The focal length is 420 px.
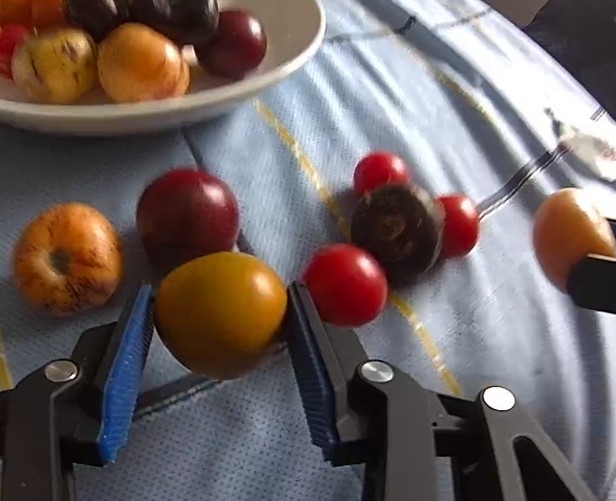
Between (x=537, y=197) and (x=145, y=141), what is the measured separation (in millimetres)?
233

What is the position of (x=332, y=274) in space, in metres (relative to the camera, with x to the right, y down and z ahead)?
(0.009, 0.009, 0.145)

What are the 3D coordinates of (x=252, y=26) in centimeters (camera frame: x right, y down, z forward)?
(-2.5, -11.5, 19.3)

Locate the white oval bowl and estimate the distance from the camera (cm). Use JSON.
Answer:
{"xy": [292, 15], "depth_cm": 24.3}

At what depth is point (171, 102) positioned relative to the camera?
0.15 meters

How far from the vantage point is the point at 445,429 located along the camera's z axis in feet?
0.25

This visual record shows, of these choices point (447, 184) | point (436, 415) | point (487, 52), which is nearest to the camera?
point (436, 415)

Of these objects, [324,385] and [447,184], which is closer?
[324,385]

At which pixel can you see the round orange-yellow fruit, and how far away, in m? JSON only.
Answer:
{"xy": [221, 312], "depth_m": 0.102}

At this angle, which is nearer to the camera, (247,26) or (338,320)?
(338,320)

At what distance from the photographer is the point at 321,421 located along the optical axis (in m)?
0.08

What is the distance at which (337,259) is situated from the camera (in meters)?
0.15

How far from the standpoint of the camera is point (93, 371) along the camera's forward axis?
75mm

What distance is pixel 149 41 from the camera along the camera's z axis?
151mm

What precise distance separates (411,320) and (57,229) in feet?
0.46

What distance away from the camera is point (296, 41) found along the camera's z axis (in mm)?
224

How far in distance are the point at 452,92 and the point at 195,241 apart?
0.757 feet

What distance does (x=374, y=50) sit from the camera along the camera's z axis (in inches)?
11.28

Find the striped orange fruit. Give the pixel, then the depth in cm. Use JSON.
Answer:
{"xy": [66, 257], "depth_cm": 11.8}

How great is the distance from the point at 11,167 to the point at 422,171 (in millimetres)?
213

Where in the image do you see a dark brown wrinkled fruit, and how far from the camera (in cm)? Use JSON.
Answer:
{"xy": [397, 226], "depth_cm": 16.6}
